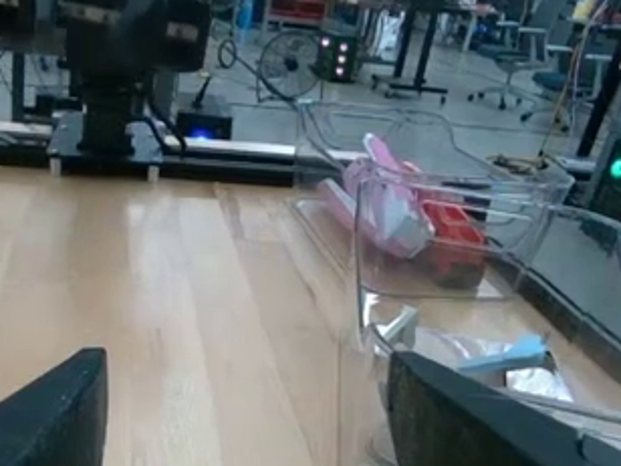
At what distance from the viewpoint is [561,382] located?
44.1cm

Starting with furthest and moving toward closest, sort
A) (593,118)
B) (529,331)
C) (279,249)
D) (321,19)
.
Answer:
(321,19)
(593,118)
(279,249)
(529,331)

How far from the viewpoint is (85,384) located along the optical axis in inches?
3.31

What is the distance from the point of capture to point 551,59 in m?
4.75

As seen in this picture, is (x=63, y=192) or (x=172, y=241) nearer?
(x=172, y=241)

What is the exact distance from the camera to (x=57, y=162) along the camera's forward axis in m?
0.67

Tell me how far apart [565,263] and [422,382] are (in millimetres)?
558

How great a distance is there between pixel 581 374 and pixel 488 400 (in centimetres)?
43.0

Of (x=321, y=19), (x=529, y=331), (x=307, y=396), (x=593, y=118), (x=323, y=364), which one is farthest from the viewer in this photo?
(x=321, y=19)

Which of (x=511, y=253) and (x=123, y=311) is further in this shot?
(x=511, y=253)

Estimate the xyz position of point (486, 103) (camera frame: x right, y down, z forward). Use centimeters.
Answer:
(116.0, -86.6, 475.7)

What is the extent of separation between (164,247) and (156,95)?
0.767ft

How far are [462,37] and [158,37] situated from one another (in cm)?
445.5

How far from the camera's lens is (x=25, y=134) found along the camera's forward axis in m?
0.72

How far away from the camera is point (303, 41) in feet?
14.71

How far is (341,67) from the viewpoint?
15.025 feet

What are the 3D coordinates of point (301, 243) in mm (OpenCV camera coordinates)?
(-11, 10, 620)

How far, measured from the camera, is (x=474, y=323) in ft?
1.72

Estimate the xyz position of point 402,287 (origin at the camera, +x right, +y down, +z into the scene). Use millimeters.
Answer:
(72, 46, 558)

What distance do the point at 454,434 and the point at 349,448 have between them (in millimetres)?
285

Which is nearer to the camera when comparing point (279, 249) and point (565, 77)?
point (279, 249)

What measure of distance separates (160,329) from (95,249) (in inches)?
5.33

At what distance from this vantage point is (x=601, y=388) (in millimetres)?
469
